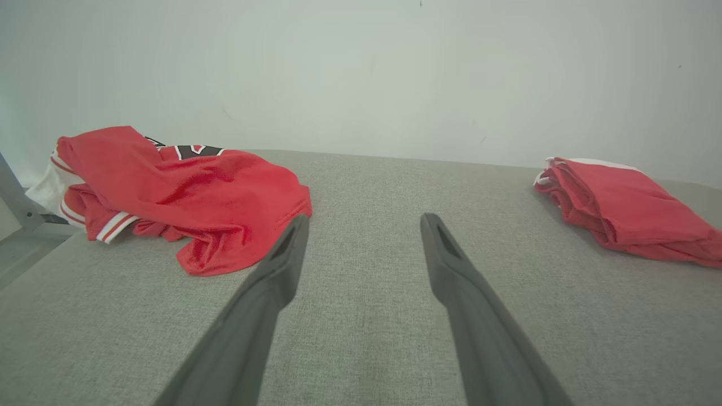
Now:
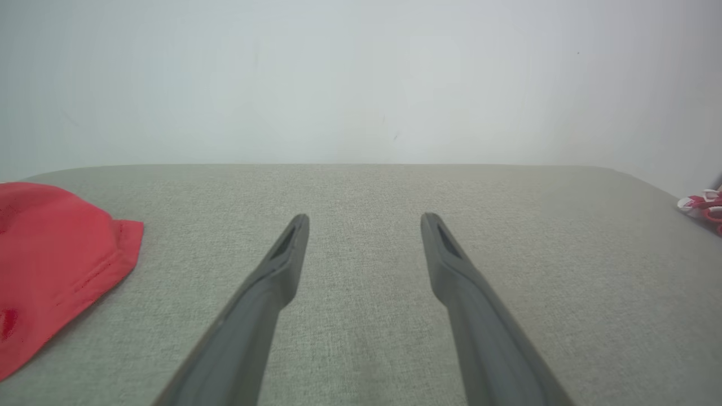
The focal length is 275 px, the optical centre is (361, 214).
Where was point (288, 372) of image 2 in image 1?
[427, 288]
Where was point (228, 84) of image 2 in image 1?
[347, 90]
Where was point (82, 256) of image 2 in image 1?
[286, 200]
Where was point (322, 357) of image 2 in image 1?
hidden
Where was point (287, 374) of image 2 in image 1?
[427, 289]
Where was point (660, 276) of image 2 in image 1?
out of view
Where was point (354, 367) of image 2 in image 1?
hidden
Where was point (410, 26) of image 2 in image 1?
[511, 41]
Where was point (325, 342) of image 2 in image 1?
hidden
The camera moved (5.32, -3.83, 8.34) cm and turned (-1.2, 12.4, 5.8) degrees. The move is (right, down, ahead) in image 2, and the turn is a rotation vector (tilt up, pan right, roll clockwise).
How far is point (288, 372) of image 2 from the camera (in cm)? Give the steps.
In image 1: (427, 288)
Lens distortion: small
Without the rotation = (427, 288) rotated by (1.2, -12.4, -5.8) degrees = (373, 276)
Parallax in y = 276 - 372 = -96 px
Pixels from centre = 276 - 214 = 62 px
Depth = (focal length * move down - pixels from centre * move ahead) / parallax = (275 * (-3.83) - 62 * 8.34) / (-96) = (-1053.25 - 517.08) / (-96) = -1570.33 / (-96) = 16.4 cm
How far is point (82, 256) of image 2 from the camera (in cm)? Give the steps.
In image 1: (286, 200)
Lens distortion: too large to triangulate
Depth by eye ≈ 18.0 cm
